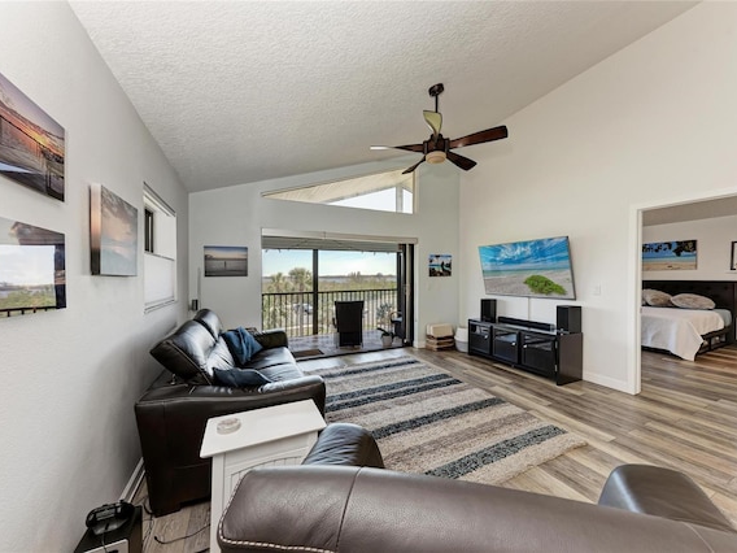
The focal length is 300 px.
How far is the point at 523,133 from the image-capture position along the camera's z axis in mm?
4283

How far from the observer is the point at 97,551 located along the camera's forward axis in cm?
114

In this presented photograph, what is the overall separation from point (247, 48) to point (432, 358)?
4.21 metres

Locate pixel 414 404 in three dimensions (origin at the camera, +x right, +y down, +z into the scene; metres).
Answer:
(0.47, 1.27, 2.94)

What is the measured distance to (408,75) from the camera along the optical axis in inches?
92.1

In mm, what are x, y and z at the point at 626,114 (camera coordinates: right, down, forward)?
(2826, -1763, 3135)

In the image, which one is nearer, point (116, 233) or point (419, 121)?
point (116, 233)

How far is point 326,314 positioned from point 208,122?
4.26 metres

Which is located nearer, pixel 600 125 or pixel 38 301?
pixel 38 301

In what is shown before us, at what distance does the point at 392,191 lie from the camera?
17.2 feet

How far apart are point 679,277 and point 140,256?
27.0 ft

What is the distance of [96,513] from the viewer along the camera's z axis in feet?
4.14

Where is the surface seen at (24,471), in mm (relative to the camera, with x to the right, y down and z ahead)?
(-1060, 605, 976)

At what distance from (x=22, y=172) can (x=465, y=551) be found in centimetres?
152

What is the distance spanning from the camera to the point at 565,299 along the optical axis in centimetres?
378

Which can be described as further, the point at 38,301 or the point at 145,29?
the point at 145,29

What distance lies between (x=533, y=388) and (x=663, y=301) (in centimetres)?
421

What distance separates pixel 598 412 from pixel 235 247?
4.64 m

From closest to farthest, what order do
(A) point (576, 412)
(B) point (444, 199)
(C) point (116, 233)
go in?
(C) point (116, 233) → (A) point (576, 412) → (B) point (444, 199)

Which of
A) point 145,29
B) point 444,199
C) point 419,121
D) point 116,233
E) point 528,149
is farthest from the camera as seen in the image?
point 444,199

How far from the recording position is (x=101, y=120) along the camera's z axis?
1567 millimetres

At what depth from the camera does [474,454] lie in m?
2.10

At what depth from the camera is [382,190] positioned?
515 centimetres
